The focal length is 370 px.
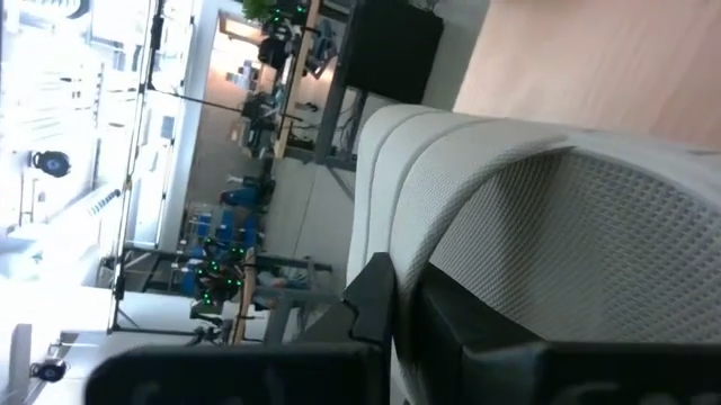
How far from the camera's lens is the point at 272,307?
321.2 centimetres

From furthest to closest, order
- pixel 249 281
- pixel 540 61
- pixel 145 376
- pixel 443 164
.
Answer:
1. pixel 249 281
2. pixel 540 61
3. pixel 443 164
4. pixel 145 376

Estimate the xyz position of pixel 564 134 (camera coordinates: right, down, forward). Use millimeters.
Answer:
(46, -16, 83)

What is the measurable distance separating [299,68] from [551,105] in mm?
2594

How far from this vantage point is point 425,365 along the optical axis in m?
0.077

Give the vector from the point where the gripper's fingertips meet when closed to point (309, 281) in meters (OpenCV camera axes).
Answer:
(-0.517, 0.683, 3.278)

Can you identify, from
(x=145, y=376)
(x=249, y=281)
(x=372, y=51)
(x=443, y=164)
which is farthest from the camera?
(x=249, y=281)

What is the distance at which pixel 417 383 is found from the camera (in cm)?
8.4

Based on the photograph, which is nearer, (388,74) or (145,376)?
(145,376)

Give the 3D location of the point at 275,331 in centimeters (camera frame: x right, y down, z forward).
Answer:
(-74.2, 105.0, 305.2)

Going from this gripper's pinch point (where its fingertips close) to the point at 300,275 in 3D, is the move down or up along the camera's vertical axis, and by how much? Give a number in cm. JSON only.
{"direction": "down", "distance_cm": 63.5}

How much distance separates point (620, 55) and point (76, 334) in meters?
5.134

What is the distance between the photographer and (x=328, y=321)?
66 mm

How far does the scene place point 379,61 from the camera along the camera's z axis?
229.8 cm

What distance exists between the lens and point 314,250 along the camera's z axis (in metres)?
4.008

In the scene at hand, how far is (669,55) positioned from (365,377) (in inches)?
6.36

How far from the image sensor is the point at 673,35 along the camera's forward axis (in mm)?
131

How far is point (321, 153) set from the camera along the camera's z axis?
108.41 inches

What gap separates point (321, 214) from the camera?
159.15 inches

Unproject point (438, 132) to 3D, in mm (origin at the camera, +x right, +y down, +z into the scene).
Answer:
(21, -20, 100)

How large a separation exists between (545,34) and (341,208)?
3.300 metres

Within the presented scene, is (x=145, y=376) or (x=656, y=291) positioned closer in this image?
(x=145, y=376)

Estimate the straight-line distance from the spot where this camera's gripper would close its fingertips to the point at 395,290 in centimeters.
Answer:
2.4

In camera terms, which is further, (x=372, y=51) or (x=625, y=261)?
(x=372, y=51)

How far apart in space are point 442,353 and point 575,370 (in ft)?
0.109

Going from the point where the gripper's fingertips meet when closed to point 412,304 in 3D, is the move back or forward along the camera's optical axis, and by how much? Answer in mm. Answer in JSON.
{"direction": "back", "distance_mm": 25}
